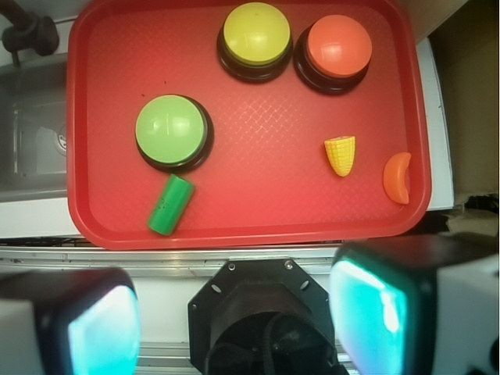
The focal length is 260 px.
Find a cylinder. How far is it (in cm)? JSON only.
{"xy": [170, 205], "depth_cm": 26.9}
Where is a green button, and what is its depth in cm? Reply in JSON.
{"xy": [173, 130], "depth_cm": 26.5}
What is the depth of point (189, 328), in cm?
26.5
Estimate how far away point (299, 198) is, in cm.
29.7
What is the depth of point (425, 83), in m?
0.31
